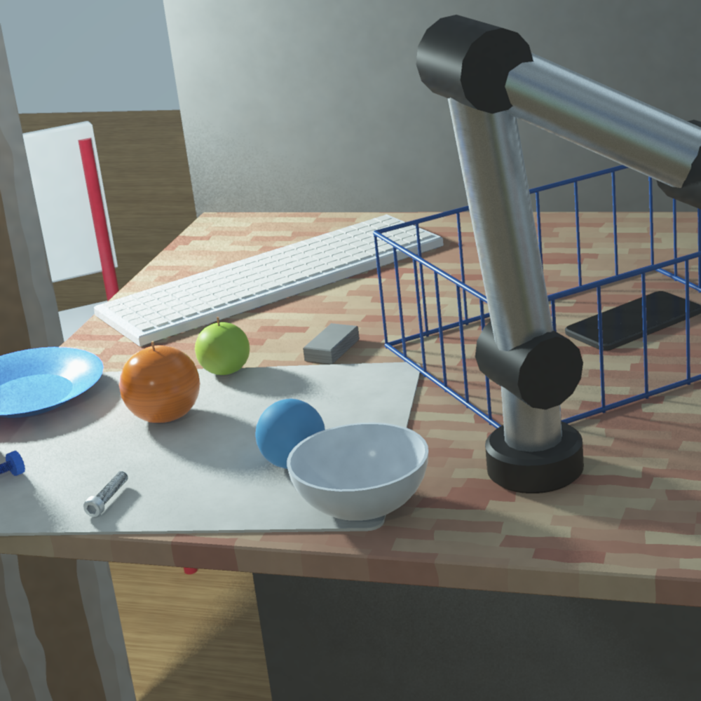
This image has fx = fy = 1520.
Input: I want to know how far the block @ [331, 343] is from the camera.
Output: 1.67 m.
Input: Camera distance of the phone @ [630, 320]?
Output: 1.67 m.
Input: Next, the distance between the phone @ [630, 320] and the bolt @ [104, 495].
Output: 0.62 m.
Input: Distance between the block @ [331, 343] and the keyboard @ [259, 280] please
Output: 0.23 m.
Input: What is the direct line distance between the spot at [573, 598] and the spot at [566, 421]?
Output: 0.88 m.
Input: Find out if the bolt @ [104, 495] is farther than 0.8 m from the camera
Write 1 for yes and 0 for no.
Output: 1
